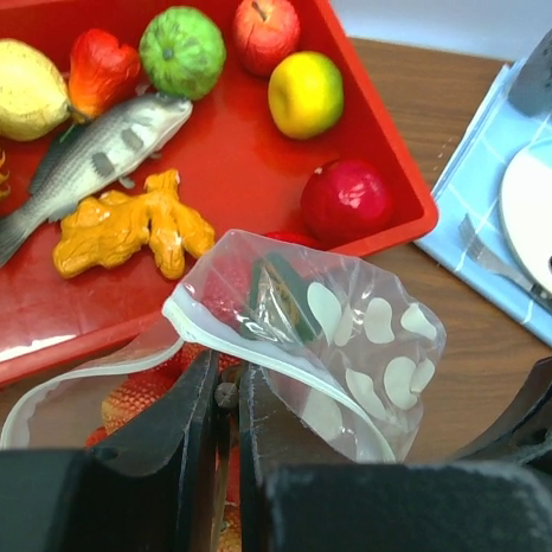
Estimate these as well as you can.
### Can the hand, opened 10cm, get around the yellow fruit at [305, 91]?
yes

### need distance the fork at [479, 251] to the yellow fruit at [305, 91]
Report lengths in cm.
23

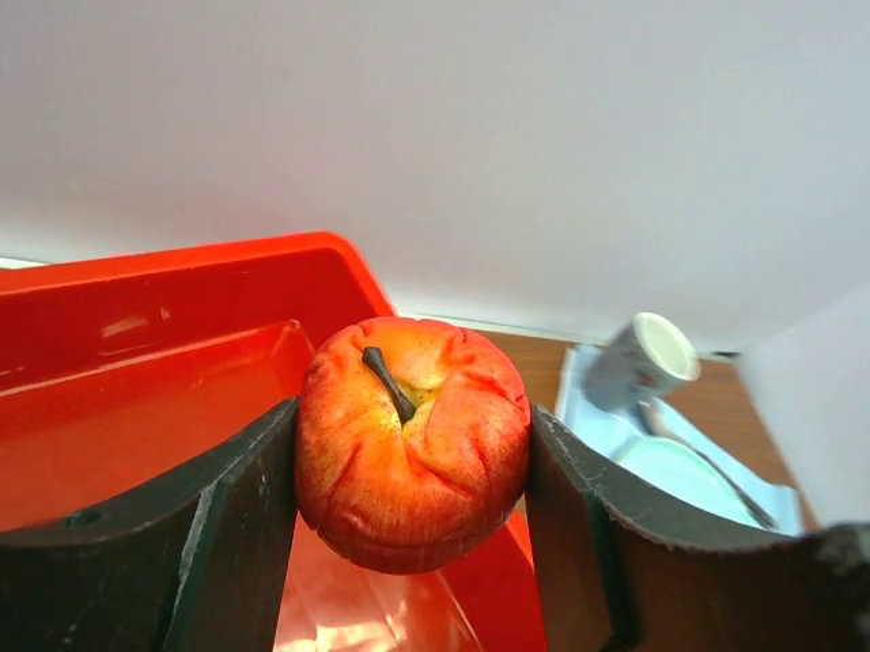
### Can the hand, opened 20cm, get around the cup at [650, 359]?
yes

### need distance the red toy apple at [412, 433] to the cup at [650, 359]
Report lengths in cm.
37

